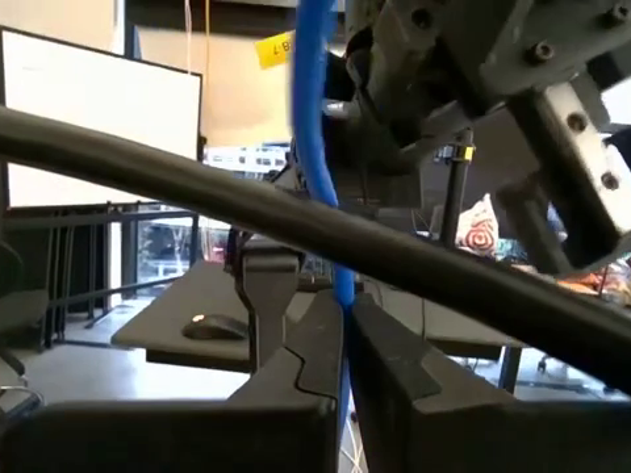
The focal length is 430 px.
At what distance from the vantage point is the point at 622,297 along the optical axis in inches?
71.18

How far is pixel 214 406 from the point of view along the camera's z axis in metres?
0.034

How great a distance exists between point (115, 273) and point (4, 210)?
0.943m

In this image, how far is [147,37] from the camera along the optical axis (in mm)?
2923

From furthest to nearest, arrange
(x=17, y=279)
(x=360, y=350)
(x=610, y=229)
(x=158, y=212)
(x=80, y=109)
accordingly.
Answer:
(x=158, y=212) > (x=80, y=109) > (x=17, y=279) > (x=610, y=229) > (x=360, y=350)

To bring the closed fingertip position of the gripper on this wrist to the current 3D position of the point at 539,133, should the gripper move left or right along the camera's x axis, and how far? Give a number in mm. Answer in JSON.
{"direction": "right", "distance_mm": 61}

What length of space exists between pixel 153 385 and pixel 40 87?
5.440ft

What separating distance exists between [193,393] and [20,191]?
138.2 centimetres

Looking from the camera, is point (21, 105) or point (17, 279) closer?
point (17, 279)

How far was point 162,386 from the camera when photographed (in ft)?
7.134

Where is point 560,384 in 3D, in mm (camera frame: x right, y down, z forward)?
(1526, 923, 2663)

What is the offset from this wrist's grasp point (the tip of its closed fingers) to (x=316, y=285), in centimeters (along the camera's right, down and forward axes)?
(-0.7, 8.5, 78.1)

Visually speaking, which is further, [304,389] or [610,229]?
[610,229]

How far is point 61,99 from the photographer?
7.292 feet

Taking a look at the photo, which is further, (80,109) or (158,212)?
(158,212)

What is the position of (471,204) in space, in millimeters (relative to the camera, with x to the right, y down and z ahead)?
(1108, -229, 3053)

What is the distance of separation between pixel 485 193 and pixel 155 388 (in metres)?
2.485

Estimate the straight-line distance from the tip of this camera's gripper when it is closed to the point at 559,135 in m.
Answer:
0.085

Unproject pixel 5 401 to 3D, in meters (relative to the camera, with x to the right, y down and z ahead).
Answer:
(-1.324, 0.705, 1.752)

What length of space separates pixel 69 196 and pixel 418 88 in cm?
265.6

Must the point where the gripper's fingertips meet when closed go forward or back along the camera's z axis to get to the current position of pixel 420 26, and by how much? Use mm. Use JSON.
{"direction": "forward", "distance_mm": 37}

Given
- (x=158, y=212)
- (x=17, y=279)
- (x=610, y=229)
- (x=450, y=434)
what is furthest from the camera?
(x=158, y=212)

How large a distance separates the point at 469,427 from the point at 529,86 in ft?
0.389

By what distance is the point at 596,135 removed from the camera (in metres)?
0.129

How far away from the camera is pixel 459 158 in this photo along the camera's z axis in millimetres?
1165

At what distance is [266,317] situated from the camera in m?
0.484

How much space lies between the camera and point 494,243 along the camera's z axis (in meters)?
2.825
